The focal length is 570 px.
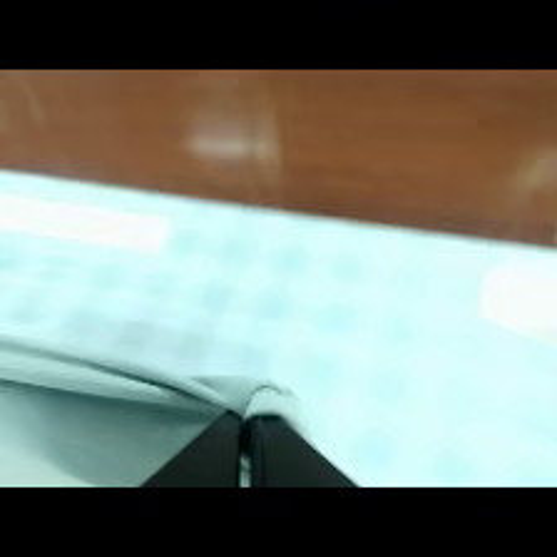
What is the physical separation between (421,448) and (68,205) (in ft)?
2.019

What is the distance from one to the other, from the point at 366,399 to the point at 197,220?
0.361m

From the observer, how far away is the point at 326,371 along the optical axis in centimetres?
67.4

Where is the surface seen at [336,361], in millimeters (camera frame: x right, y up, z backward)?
(114, -62, -681)

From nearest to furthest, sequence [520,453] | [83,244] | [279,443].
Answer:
[279,443] < [520,453] < [83,244]

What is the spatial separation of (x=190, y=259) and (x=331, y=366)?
25.1cm

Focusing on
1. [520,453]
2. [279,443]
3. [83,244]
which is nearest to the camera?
[279,443]

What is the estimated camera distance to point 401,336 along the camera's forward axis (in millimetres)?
685

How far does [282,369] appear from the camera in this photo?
681 mm

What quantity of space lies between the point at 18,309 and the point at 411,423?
0.529 m

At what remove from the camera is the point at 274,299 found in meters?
0.739

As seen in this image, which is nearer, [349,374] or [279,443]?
[279,443]

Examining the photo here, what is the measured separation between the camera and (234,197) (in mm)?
847

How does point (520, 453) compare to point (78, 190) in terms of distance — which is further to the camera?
point (78, 190)

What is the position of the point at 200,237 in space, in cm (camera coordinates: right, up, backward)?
(-5.9, 10.3, -81.2)

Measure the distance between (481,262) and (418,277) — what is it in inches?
3.21

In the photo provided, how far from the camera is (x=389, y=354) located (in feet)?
2.217

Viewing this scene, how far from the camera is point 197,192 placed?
86.3 centimetres

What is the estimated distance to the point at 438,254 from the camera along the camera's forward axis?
2.442 feet

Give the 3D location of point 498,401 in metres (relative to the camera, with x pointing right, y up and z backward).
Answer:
(0.281, -0.101, -0.626)

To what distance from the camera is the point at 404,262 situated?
74.4 cm

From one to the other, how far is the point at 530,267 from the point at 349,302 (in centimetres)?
23.0

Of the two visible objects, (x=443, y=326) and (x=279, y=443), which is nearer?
(x=279, y=443)
